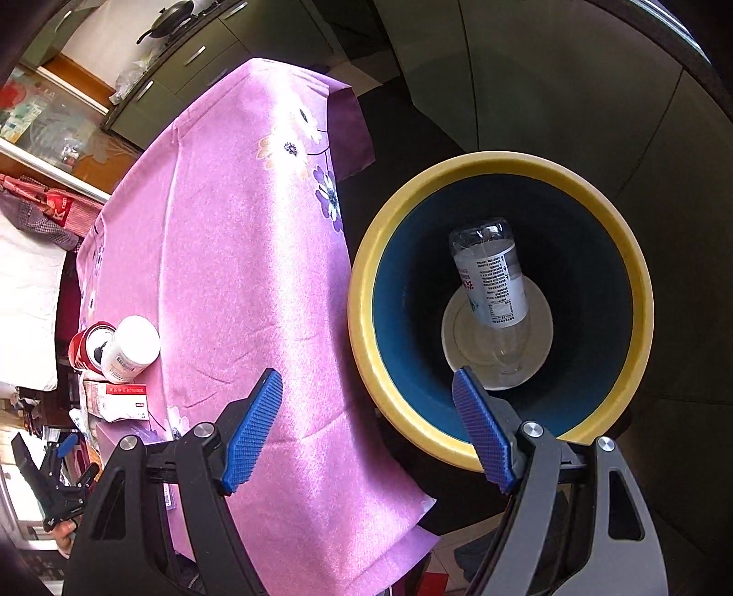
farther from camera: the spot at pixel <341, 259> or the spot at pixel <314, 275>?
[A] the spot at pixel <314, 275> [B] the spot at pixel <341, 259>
[B]

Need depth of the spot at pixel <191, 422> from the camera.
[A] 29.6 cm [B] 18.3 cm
[B]

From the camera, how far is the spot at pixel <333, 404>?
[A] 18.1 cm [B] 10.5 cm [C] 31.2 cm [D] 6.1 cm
[A]

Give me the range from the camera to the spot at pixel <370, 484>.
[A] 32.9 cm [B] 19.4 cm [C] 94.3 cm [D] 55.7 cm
[B]

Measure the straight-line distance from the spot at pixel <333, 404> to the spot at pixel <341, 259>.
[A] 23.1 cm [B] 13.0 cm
[B]

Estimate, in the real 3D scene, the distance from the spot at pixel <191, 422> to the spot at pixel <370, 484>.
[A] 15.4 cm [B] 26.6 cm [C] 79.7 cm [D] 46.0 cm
[A]

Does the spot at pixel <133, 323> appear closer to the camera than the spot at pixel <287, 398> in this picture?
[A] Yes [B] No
[B]

